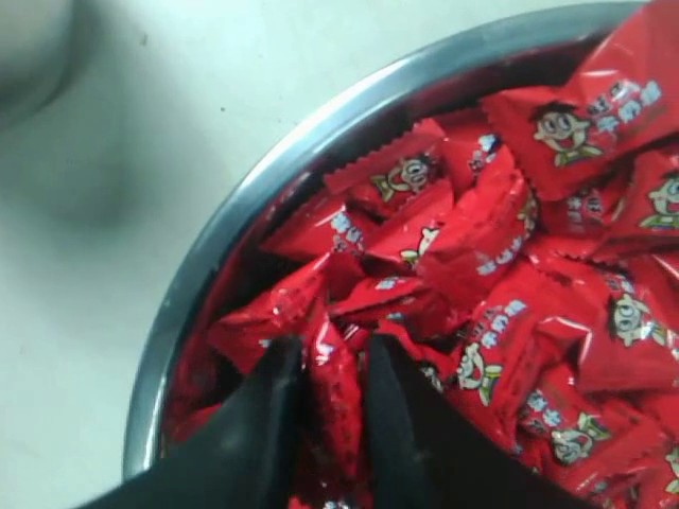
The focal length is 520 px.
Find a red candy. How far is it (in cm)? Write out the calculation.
Location: (619, 103)
Endpoints: (584, 61), (634, 148)
Size in the image = sqrt((634 - 584)**2 + (148 - 61)**2) = 100 px
Actual size ~ 2.1 cm
Distance from the camera = focal length * actual size / size in the image = 520 * 2.1 / 100 = 10.9 cm
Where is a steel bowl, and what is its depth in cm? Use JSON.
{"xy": [532, 48], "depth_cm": 11.6}
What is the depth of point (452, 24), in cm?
15.1
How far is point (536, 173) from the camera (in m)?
0.13
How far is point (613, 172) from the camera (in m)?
0.12
